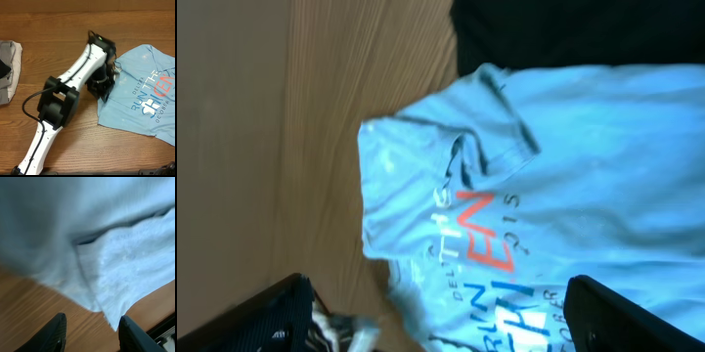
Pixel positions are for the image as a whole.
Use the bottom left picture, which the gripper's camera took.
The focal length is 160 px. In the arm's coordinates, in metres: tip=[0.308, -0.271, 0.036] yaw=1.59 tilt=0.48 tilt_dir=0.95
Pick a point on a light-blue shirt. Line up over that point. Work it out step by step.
Light-blue shirt: pixel (147, 250)
Going straight down, the gripper lands at: (72, 274)
Gap right in the image ≈ 0.070 m
Gap up in the image ≈ 0.005 m
Image right, in the arm's axes = (cos(yaw), sin(yaw)) = (cos(1.59), sin(1.59)) = (-0.019, 1.000)
Image up, in the arm's axes = (-sin(yaw), cos(yaw)) = (-1.000, -0.019)
Move = gap right × image right + gap up × image up = 0.070 × (-0.019, 1.000) + 0.005 × (-1.000, -0.019) = (-0.006, 0.070) m
Target = tip + move = (0.308, -0.271) + (-0.006, 0.070) = (0.302, -0.201) m
Length of the move = √((-0.006)² + 0.070²) = 0.070 m
Lined up before the move (within 0.02 m)? 0.070 ≥ 0.02, so no
